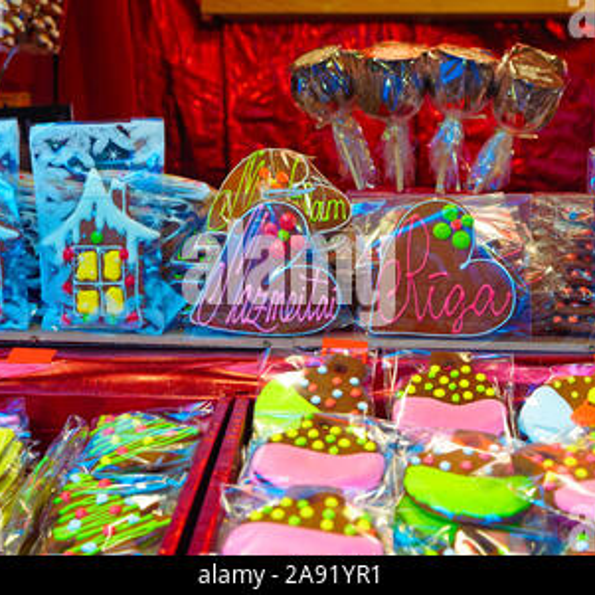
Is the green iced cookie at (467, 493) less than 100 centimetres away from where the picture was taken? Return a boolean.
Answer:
true
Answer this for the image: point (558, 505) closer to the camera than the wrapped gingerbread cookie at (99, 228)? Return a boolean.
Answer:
true
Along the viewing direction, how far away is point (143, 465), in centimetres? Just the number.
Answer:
75.8
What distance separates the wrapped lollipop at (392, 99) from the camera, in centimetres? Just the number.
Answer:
92.6
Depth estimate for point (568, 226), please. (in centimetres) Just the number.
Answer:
86.0
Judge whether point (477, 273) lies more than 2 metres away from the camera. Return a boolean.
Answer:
false
